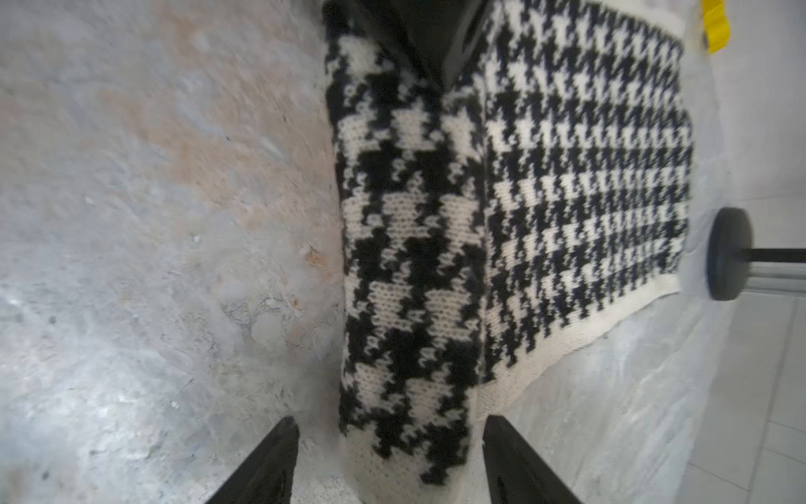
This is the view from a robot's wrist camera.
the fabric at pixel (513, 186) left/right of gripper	Right
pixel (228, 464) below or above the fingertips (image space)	Below
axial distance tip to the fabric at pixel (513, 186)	0.100 m
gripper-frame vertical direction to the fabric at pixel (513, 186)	Up
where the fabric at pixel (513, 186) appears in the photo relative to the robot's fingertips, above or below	Above
